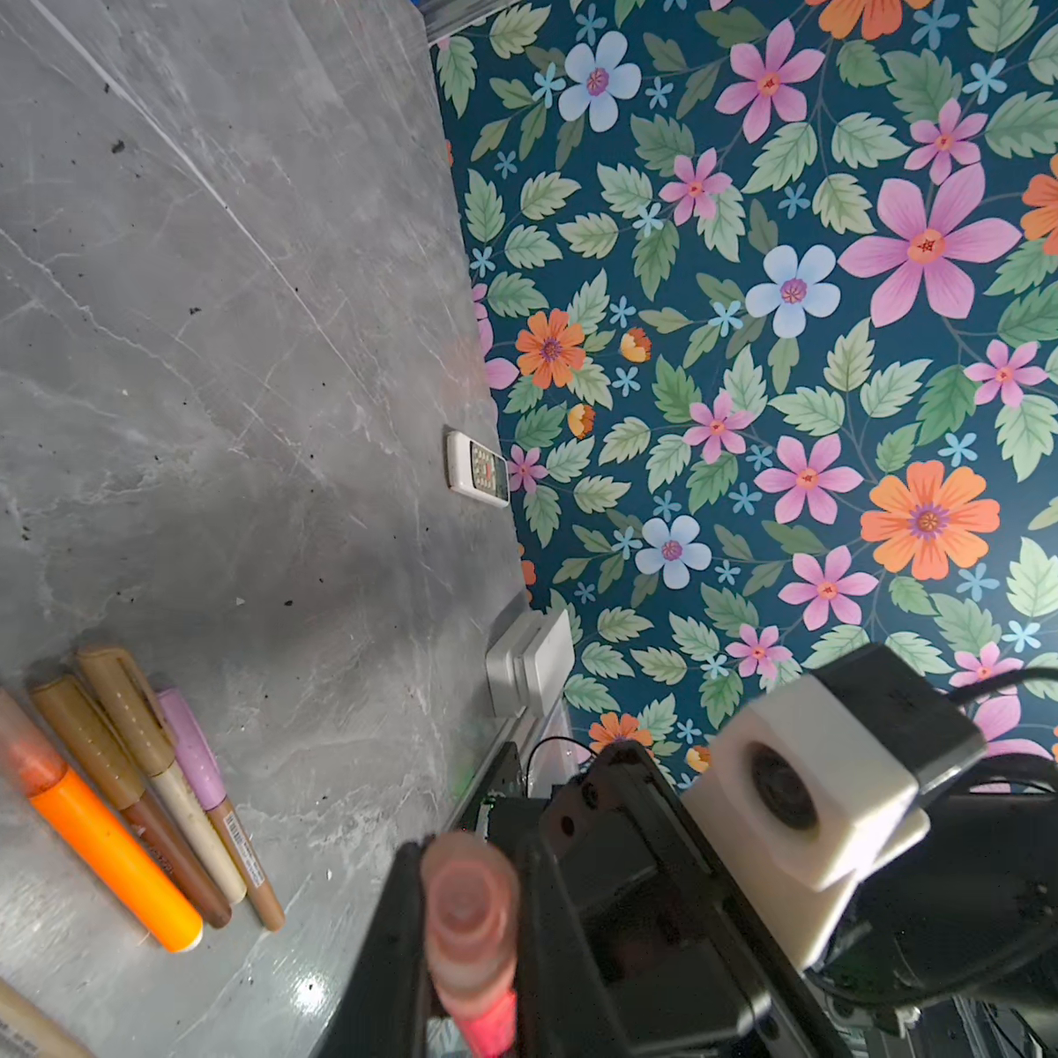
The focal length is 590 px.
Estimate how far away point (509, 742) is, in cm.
60.6
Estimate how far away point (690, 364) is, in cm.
69.1
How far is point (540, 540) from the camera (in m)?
0.813
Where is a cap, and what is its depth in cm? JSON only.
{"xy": [62, 699], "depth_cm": 21.6}
